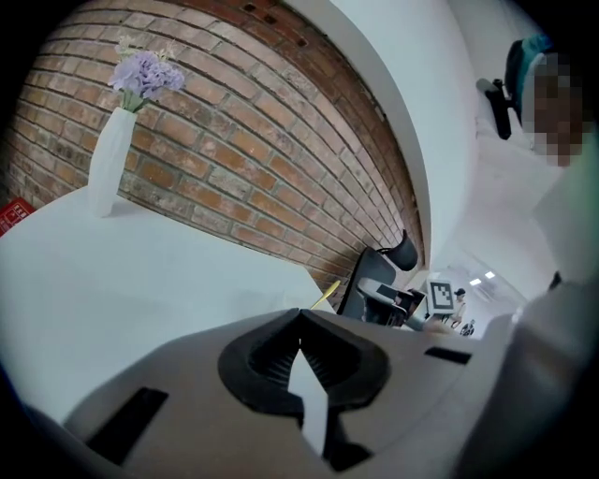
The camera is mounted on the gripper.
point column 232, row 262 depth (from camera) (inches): 14.5
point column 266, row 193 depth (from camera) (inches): 16.1
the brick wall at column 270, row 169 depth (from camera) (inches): 15.0
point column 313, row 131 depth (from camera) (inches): 14.4
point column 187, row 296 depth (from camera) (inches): 8.4
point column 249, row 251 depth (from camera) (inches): 18.4
